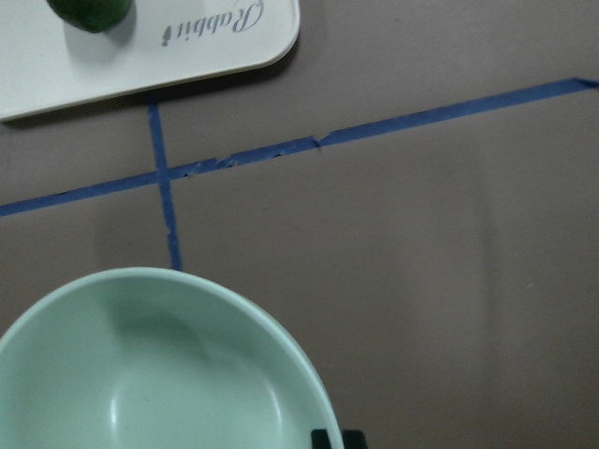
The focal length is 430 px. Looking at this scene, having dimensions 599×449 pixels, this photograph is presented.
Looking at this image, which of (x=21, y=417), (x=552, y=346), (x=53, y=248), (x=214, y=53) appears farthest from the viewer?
(x=53, y=248)

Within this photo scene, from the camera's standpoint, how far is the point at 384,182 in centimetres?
31.3

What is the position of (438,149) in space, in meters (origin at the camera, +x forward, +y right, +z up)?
(0.306, 0.097, 0.052)

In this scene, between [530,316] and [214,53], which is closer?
[530,316]

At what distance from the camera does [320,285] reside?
0.320 m

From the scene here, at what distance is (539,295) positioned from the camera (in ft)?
0.945

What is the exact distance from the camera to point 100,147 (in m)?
0.364

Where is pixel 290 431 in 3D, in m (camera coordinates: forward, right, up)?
(0.183, -0.004, -0.088)

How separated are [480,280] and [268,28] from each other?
24.3cm

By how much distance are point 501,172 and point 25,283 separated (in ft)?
1.291

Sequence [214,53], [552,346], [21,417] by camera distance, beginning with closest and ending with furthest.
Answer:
1. [21,417]
2. [552,346]
3. [214,53]

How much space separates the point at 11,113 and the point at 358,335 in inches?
13.46

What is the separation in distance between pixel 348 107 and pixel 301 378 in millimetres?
213

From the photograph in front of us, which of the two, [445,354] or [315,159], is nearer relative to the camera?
[445,354]

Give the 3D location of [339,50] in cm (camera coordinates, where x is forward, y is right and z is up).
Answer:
(32.4, 2.9, 12.9)

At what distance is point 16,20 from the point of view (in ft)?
1.260

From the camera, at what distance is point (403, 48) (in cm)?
31.4

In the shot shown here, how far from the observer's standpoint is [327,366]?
31.6 centimetres

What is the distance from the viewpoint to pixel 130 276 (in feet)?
0.588

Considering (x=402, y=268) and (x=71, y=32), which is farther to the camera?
(x=71, y=32)

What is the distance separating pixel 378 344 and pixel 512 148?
16.5 cm

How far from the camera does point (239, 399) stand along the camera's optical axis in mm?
188

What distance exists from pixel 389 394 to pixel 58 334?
0.218m
